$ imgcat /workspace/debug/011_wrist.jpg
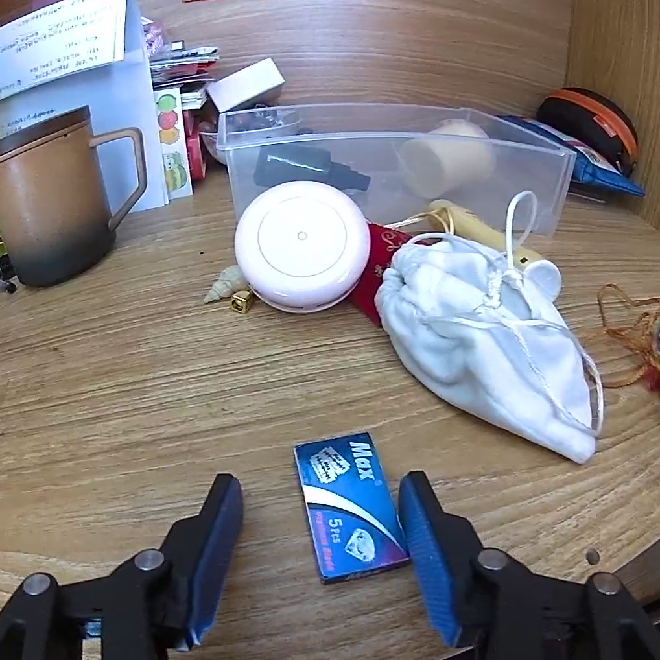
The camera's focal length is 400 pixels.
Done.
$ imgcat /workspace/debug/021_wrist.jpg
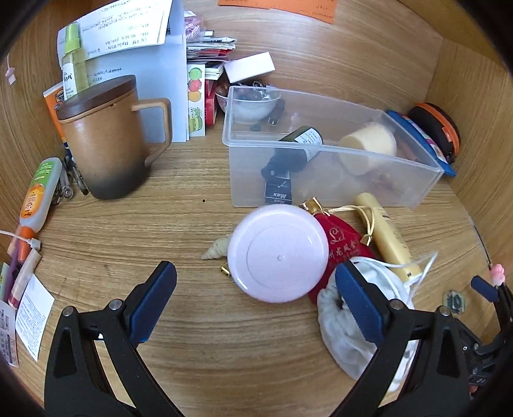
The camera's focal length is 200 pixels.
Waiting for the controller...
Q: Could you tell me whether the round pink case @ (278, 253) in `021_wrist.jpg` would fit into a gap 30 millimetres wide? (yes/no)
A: No.
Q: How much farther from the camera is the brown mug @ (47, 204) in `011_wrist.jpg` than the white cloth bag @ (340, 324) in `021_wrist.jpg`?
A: 95 millimetres.
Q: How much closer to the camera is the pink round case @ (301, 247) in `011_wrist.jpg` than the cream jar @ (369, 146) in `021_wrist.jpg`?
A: 31 millimetres.
